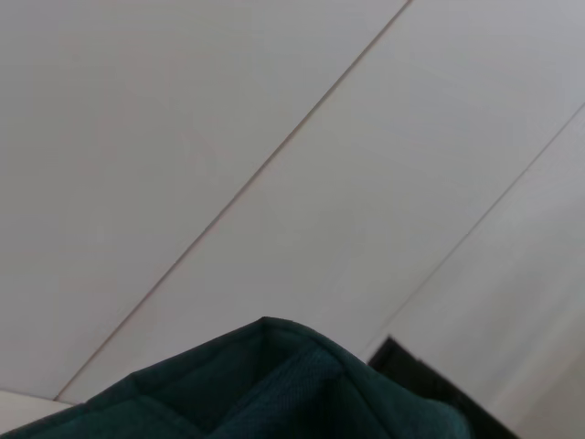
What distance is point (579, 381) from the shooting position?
1607 millimetres

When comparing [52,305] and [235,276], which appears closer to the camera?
[52,305]

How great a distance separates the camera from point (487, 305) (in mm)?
924

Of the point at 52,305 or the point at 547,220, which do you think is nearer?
the point at 52,305

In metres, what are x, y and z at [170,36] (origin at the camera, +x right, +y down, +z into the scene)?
(-0.074, -0.118, 0.355)

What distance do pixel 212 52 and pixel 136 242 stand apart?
0.15 metres

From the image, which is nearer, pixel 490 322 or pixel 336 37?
pixel 336 37

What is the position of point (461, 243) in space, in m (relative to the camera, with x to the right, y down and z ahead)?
(0.231, 0.029, 0.741)

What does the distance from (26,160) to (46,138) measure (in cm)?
1.8

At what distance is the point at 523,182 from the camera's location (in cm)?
75.0

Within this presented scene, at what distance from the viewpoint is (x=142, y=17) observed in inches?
13.32

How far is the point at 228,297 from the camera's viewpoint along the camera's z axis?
1.730 feet

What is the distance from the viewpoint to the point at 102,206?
39.3cm

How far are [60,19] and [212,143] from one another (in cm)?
13.7

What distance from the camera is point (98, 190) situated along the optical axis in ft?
1.26

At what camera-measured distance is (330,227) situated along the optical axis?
558mm

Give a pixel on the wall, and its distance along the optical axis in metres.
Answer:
(228, 138), 0.424 metres

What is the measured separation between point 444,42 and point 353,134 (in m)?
0.12
